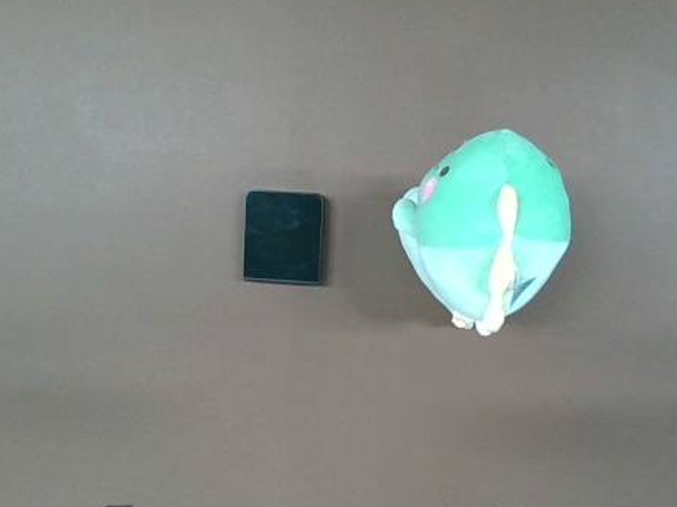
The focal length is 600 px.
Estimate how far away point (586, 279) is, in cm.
54.8
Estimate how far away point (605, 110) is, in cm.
52.2
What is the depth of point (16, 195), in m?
0.57
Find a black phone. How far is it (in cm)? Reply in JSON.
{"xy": [285, 220], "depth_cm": 55.2}
